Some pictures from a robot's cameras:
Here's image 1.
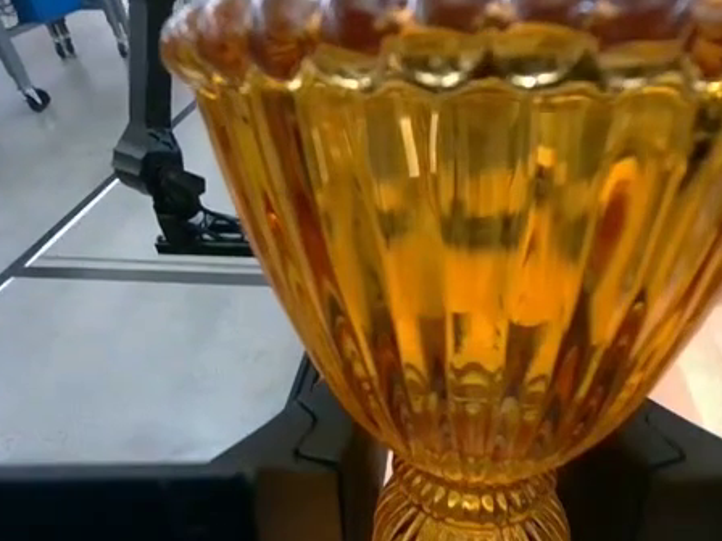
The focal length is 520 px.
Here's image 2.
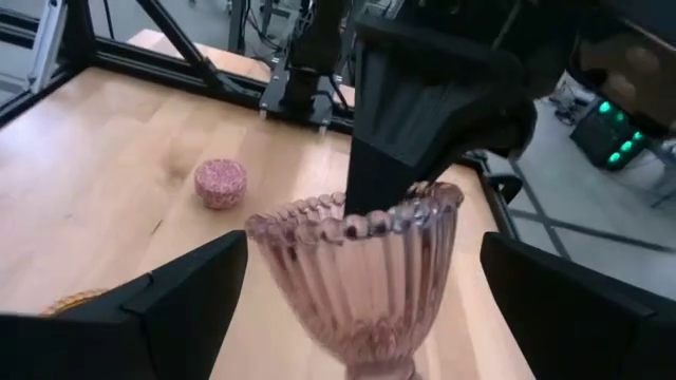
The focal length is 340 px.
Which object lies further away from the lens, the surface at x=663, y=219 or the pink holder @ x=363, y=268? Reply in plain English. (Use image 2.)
Comparing how far the surface at x=663, y=219 and the pink holder @ x=363, y=268 are from the camera, the farther is the surface at x=663, y=219.
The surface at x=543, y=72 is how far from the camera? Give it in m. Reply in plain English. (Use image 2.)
The distance from the camera to the surface at x=543, y=72 is 0.12 m.
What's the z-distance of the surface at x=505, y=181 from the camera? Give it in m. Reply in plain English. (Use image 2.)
The distance from the camera to the surface at x=505, y=181 comes out to 0.60 m.
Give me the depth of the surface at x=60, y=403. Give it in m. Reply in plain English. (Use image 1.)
The surface at x=60, y=403 has a depth from the camera of 1.70 m.
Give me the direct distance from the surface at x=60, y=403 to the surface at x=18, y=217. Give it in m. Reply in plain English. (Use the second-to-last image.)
Going straight from the surface at x=60, y=403 to the surface at x=18, y=217 covers 1.37 m.
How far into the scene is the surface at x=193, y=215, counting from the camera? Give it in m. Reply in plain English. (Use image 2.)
The z-distance from the camera to the surface at x=193, y=215 is 0.41 m.
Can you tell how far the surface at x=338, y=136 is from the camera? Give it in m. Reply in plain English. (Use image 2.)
The surface at x=338, y=136 lies at roughly 0.62 m from the camera.
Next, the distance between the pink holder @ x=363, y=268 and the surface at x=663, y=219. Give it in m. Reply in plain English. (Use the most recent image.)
The direct distance between the pink holder @ x=363, y=268 and the surface at x=663, y=219 works out to 3.47 m.
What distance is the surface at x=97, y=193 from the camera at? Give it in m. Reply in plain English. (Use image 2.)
The z-distance from the camera to the surface at x=97, y=193 is 0.40 m.
